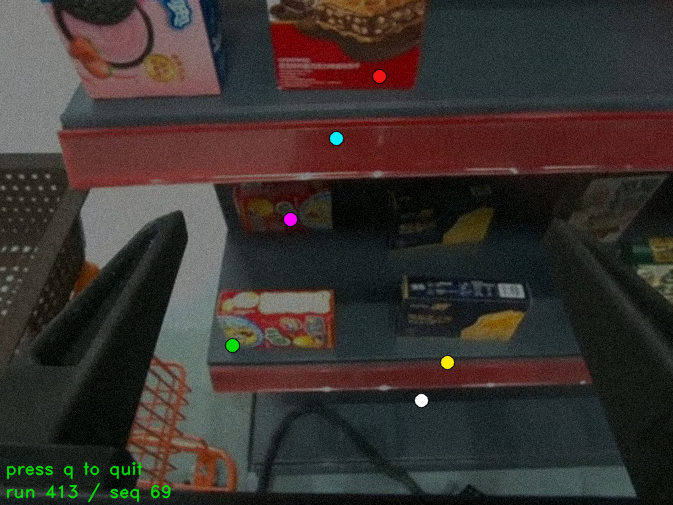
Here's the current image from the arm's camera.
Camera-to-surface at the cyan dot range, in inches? 11.5 in.
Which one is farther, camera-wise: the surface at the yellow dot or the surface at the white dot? The surface at the white dot.
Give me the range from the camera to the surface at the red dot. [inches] 11.6 in.
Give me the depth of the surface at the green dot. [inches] 24.3 in.
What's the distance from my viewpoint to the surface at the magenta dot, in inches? 27.8 in.
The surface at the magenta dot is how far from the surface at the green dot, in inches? 8.2 in.
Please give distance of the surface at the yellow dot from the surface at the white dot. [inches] 14.1 in.
